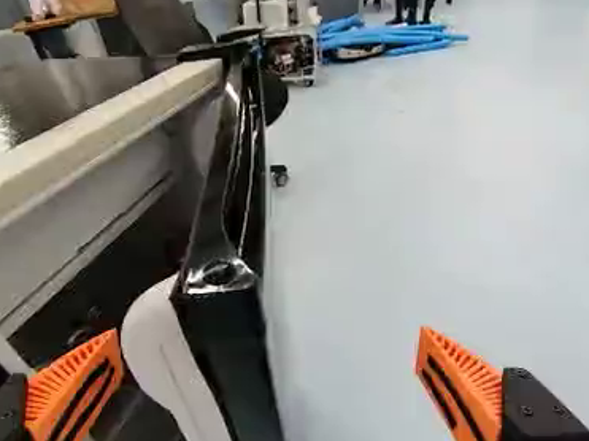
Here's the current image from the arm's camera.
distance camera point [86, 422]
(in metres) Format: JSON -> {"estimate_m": 0.14}
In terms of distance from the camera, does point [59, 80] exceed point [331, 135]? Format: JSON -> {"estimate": false}
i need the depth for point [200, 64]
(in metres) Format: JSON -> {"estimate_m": 0.49}
